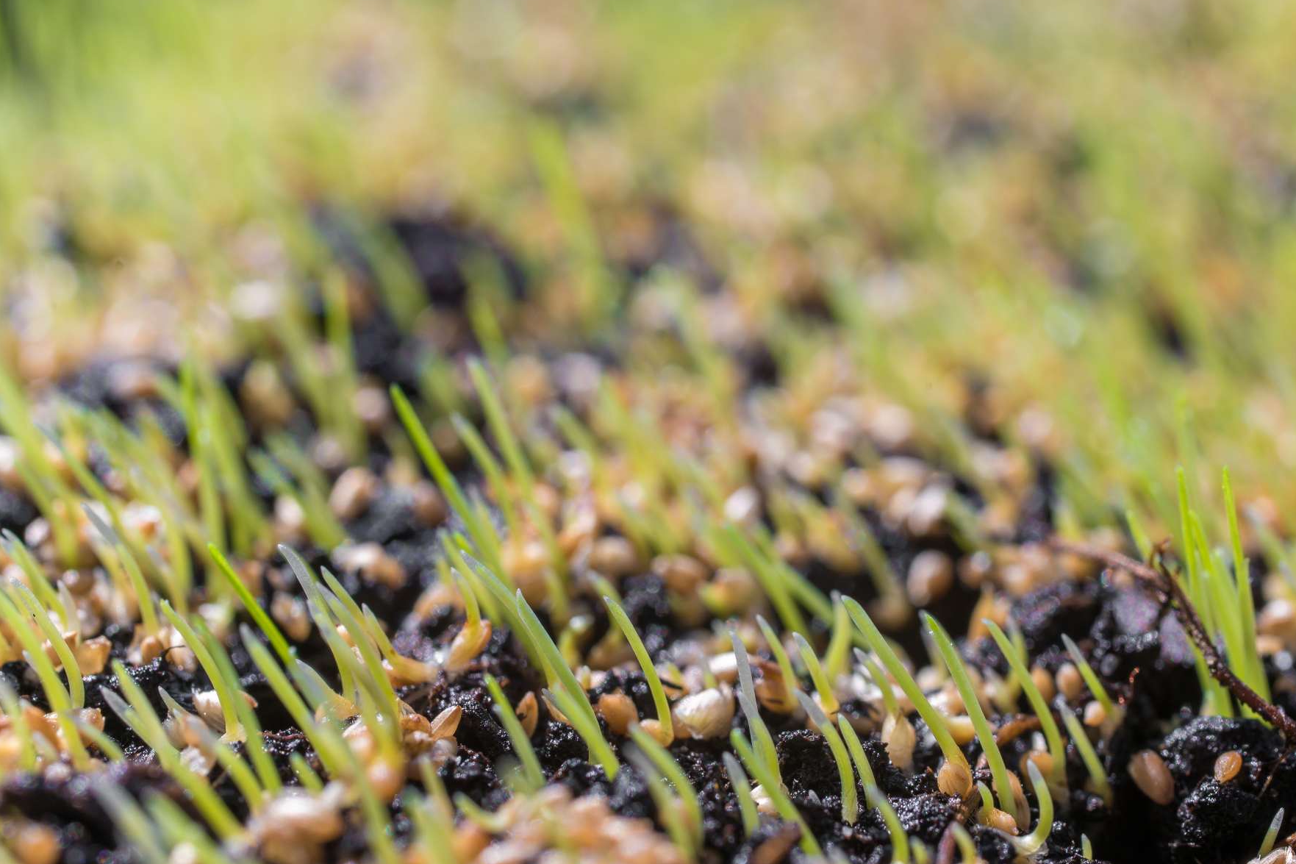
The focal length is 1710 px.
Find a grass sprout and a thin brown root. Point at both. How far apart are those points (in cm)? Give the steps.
Grass sprout: pixel (973, 710), depth ≈ 7.8 cm
Thin brown root: pixel (1215, 658), depth ≈ 8.2 cm
Offset across the image ≈ 1.2 cm
Depth offset = 8.2 - 7.8 = 0.4 cm
Distance = √(offset across the image² + depth offset²) = √(1.2² + 0.4²) = 1.3 cm
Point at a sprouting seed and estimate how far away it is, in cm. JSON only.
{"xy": [836, 754], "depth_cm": 7.7}
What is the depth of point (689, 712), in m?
0.083
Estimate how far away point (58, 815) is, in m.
0.073
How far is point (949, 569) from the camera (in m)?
0.100
